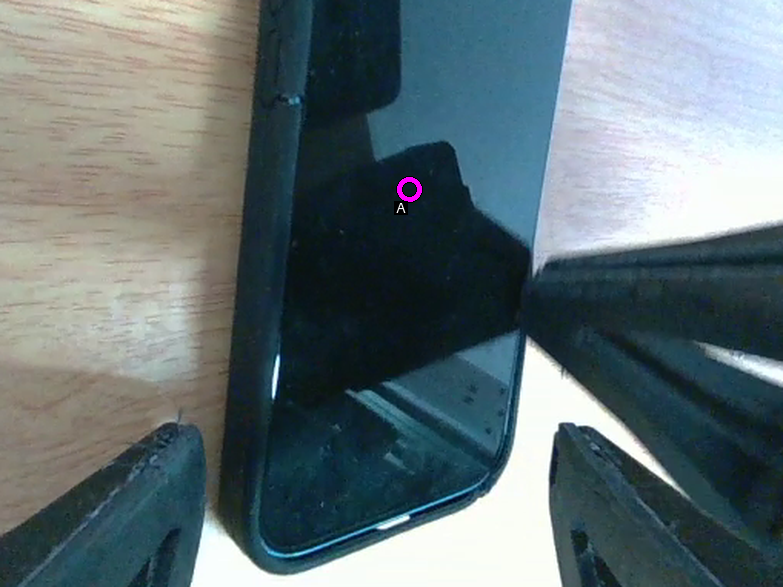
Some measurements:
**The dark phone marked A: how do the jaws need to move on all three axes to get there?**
right 0.6 cm, up 3.1 cm and forward 3.8 cm

